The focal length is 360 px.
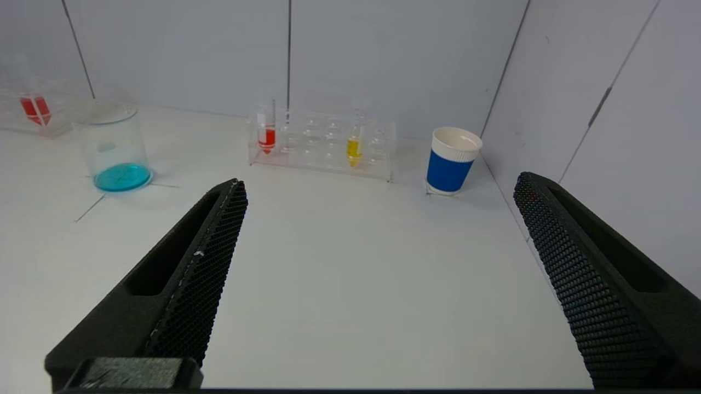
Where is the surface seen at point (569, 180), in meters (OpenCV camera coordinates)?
(0.261, -0.026, 0.427)

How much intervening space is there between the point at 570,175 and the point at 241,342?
411mm

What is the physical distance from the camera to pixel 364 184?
1.875 ft

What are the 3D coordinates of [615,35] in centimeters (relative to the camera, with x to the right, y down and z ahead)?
(28.4, -18.0, 38.2)

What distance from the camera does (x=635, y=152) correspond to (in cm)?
33.5

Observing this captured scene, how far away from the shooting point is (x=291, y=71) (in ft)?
2.211

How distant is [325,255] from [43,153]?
1.542 feet

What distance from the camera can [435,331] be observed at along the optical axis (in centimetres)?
36.6

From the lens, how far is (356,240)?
0.463 metres

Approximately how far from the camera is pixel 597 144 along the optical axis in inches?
15.28

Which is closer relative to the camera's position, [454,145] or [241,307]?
[241,307]

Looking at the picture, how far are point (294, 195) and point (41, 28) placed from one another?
588mm

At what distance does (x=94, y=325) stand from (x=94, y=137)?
1.519ft

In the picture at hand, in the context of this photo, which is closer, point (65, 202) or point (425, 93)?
point (65, 202)

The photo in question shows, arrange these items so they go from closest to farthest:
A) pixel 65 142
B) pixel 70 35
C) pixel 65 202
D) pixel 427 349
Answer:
pixel 427 349 → pixel 65 202 → pixel 65 142 → pixel 70 35

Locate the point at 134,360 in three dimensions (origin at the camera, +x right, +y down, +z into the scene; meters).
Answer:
(-0.037, 0.027, 0.061)

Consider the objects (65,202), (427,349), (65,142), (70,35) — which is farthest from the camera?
(70,35)

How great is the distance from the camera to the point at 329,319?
0.362 metres

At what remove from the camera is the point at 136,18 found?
0.631 m

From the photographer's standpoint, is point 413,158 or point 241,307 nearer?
point 241,307

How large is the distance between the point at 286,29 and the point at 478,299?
54.0 cm

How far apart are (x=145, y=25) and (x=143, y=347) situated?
0.746 metres

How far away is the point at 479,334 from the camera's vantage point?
0.369 meters
